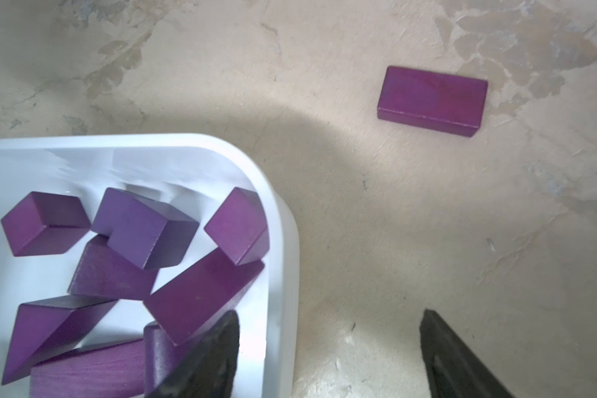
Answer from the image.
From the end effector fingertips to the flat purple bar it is 12.9 cm.
